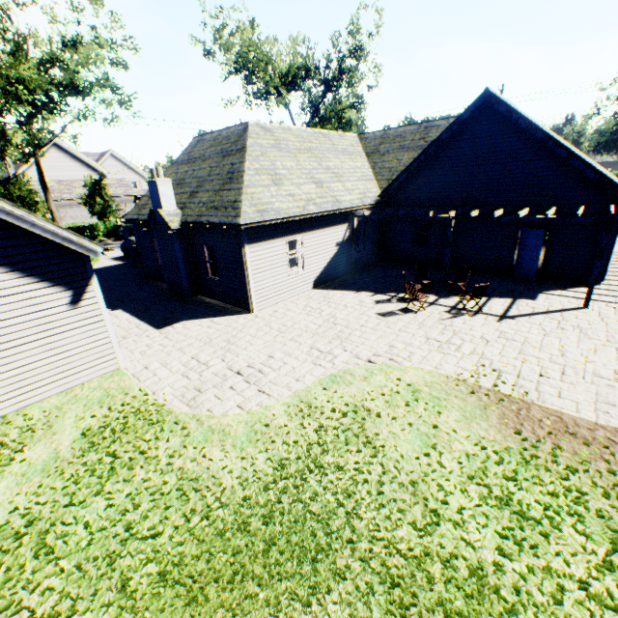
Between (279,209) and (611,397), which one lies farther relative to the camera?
(279,209)

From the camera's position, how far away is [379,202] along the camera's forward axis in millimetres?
17047

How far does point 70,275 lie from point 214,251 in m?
5.71

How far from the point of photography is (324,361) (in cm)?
854

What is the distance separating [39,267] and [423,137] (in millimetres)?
20083

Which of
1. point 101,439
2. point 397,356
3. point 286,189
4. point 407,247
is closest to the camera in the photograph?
point 101,439

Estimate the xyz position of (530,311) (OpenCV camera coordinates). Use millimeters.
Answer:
(7732, 84, 10781)

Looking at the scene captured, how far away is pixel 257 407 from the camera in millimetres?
6930

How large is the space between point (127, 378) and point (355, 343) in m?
6.48

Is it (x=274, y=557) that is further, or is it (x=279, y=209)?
(x=279, y=209)

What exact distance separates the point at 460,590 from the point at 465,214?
15.2 metres

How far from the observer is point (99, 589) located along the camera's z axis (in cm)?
380

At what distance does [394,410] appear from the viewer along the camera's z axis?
655cm

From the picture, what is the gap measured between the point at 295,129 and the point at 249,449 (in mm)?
18051

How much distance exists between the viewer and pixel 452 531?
4180 millimetres

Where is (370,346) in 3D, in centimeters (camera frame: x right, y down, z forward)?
(182, 111, 919)

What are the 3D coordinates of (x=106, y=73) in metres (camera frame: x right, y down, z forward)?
(-15.49, -18.00, 23.66)

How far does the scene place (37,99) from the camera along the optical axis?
2178cm

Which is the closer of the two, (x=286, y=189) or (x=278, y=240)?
(x=278, y=240)

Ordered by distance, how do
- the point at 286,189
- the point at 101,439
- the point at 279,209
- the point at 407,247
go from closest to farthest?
the point at 101,439, the point at 279,209, the point at 286,189, the point at 407,247

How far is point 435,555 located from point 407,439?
1.96 metres

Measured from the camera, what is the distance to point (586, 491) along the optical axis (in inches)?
183

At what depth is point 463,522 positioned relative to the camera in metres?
4.31
